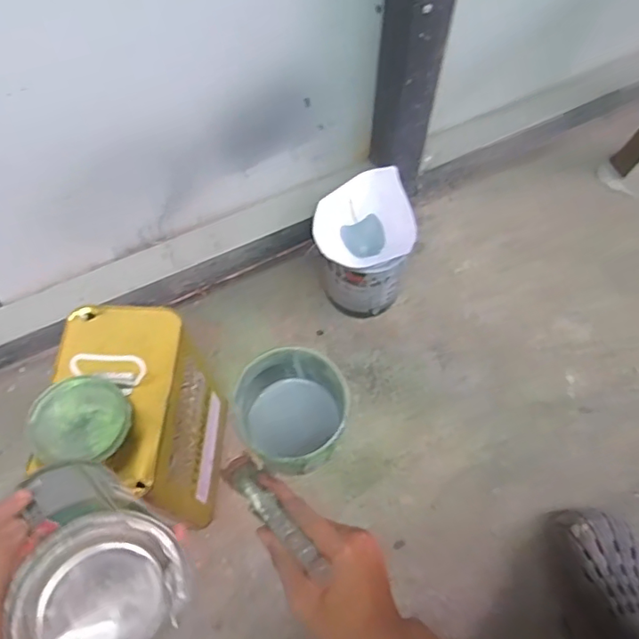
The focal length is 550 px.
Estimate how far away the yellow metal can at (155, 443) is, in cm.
57.0
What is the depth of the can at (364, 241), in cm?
71.0
